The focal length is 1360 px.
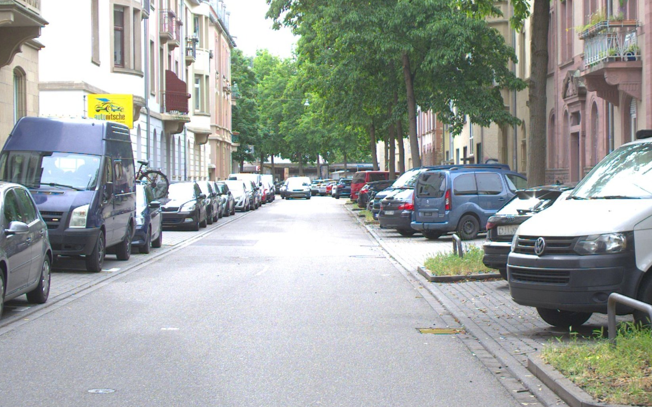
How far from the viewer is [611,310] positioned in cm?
1216

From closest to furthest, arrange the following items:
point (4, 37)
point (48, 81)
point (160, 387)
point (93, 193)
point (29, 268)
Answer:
point (160, 387) → point (29, 268) → point (93, 193) → point (4, 37) → point (48, 81)

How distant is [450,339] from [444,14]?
1318 inches

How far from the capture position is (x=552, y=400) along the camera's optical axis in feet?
31.5

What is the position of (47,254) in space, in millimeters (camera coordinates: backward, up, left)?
(-15811, -594, 3238)

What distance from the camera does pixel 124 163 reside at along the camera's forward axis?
924 inches

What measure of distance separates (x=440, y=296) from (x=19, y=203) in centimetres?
596

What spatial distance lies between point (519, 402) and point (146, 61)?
37.9 metres

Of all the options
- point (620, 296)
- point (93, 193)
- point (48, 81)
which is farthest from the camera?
point (48, 81)

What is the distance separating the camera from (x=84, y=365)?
435 inches

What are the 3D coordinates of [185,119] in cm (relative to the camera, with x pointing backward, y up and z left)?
(-5967, 366, 616)

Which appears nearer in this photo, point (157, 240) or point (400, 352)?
point (400, 352)

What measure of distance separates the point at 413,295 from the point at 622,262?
6358 mm

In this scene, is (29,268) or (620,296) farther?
(29,268)

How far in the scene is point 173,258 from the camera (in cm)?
2644

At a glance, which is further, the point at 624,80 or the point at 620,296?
the point at 624,80

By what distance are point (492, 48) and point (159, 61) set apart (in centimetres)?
1340

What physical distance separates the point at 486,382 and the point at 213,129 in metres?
64.6

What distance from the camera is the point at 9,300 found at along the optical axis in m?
14.0

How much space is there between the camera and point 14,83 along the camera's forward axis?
28.0 m

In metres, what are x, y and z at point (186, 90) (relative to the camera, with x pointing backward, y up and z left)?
(-60.98, 5.06, 6.25)

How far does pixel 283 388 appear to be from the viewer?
1001 centimetres

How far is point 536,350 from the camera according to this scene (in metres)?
12.2
